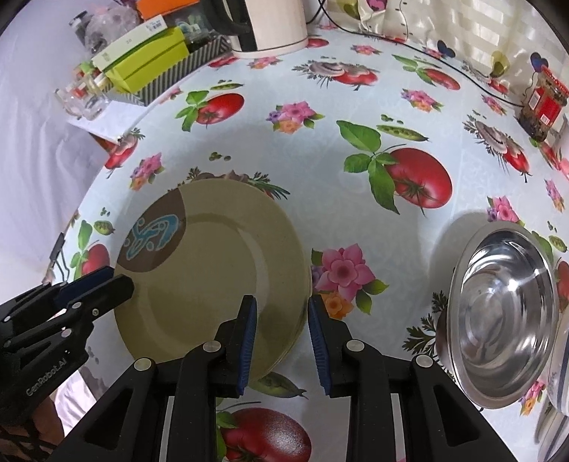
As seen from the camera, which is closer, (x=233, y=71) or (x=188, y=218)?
(x=188, y=218)

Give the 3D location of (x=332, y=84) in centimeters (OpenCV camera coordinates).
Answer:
(6.2, -18.7, 24.7)

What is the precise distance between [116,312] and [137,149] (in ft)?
0.758

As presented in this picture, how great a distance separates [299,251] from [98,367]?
23.4cm

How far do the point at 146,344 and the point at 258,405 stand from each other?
0.294ft

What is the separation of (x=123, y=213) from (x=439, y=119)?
380 millimetres

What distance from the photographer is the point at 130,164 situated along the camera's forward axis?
0.818 feet

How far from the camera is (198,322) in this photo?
0.134 meters

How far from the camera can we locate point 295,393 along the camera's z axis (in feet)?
0.410

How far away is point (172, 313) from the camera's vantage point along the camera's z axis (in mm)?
137

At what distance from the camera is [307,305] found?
0.118 m

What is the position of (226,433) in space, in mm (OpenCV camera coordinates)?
(-41, 147, 116)

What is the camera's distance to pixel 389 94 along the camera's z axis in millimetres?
228

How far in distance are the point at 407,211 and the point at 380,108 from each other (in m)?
0.134

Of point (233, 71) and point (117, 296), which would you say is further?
point (233, 71)

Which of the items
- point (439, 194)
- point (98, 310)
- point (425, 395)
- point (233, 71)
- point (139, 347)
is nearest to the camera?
point (425, 395)

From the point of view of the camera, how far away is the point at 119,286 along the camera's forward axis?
0.413ft

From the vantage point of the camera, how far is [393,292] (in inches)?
5.62

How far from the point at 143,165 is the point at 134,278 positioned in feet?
0.533

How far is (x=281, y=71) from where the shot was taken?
27.8 centimetres

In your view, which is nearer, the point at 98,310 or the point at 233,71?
the point at 98,310

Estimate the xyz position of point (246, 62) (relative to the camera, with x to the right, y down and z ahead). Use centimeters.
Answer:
(-6.1, -28.7, 31.2)

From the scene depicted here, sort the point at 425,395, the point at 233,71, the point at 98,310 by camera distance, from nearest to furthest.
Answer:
1. the point at 425,395
2. the point at 98,310
3. the point at 233,71
